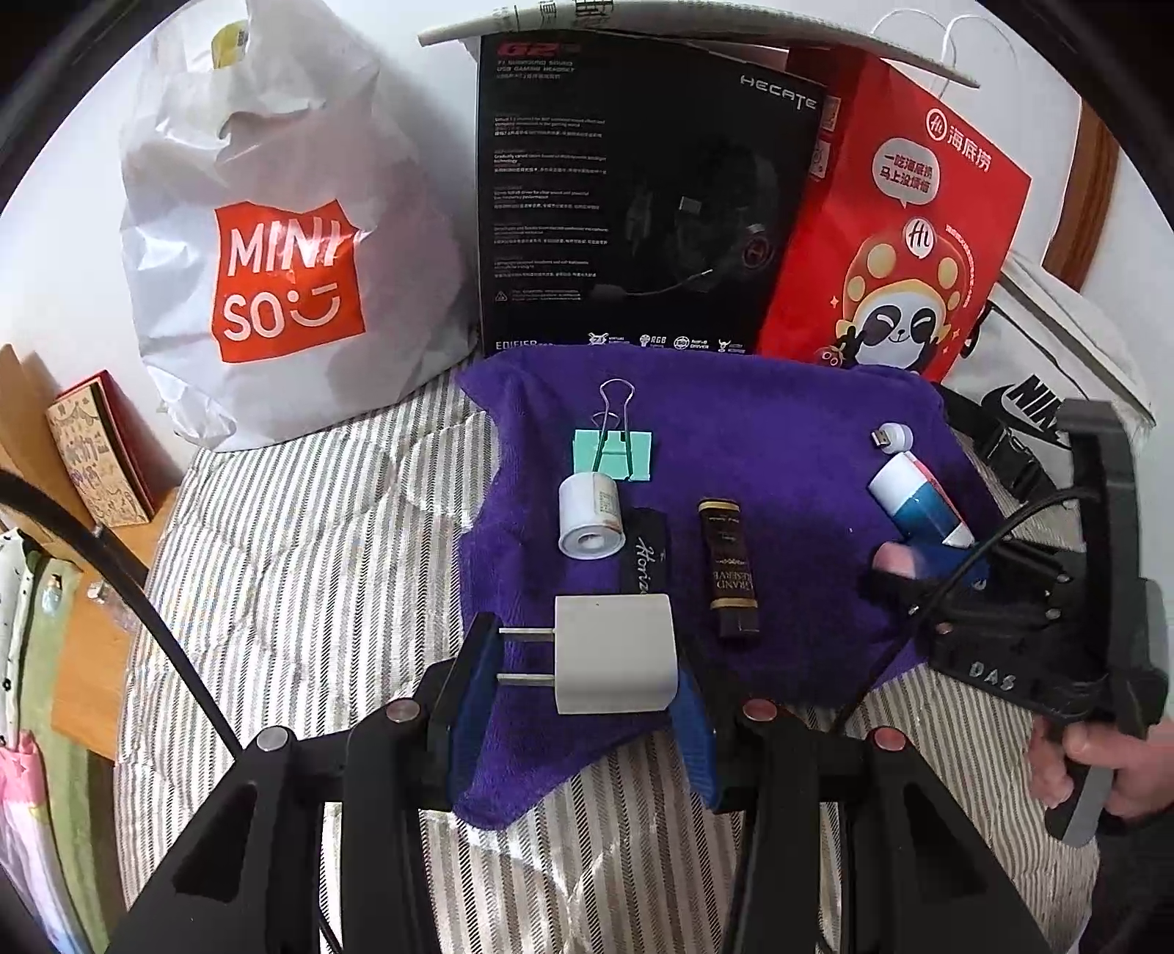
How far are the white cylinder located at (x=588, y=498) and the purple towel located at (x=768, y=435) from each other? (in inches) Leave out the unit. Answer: 5.8
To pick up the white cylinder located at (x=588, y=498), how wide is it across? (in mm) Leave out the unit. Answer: 26
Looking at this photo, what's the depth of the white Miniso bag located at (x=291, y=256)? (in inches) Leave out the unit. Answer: 5.8
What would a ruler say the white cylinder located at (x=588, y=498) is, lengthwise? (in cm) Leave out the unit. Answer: 4.0
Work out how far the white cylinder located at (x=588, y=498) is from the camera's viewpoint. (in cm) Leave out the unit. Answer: 20.0
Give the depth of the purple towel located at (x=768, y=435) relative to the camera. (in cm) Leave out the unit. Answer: 27.4
